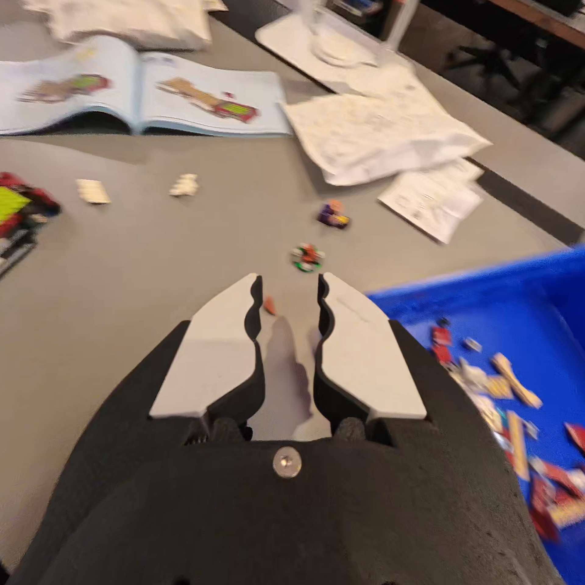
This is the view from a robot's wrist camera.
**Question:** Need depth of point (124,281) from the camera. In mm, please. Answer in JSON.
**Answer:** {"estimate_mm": 236}

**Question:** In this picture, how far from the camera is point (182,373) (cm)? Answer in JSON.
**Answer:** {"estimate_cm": 7.3}

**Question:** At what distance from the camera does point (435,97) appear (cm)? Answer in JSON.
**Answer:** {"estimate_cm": 39.8}

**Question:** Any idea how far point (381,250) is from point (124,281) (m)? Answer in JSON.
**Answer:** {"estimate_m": 0.271}

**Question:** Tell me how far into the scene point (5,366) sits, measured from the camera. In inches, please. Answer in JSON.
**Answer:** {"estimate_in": 7.9}

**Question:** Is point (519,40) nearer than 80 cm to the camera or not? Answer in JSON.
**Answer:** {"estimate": false}

